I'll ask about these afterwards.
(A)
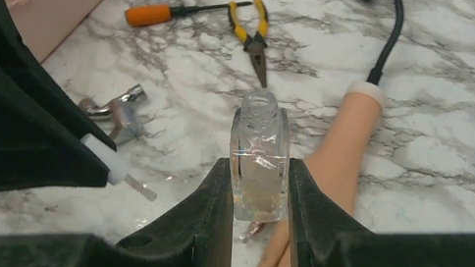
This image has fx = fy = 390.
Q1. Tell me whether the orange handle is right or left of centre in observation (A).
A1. left

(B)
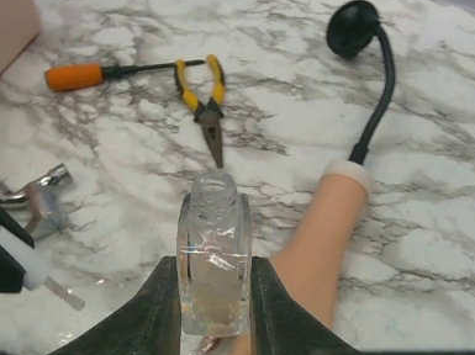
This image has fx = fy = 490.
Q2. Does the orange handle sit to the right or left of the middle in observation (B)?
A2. left

